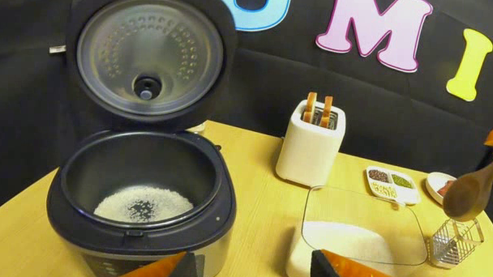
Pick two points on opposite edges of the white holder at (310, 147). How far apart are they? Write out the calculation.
True span ≈ 12.1 cm
Opposite edges: (285, 136), (337, 151)
Span in the image = √((337 - 285)² + (151 - 136)²) = 54 px
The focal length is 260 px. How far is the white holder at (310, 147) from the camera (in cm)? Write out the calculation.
Distance = focal length · true span / span in the image = 260 · 12.1 / 54 = 58.3 cm
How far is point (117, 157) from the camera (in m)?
0.36
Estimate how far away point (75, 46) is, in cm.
26.0
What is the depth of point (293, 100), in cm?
81.6
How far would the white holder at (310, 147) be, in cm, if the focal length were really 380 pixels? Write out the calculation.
Distance = focal length · true span / span in the image = 380 · 12.1 / 54 = 85.1 cm
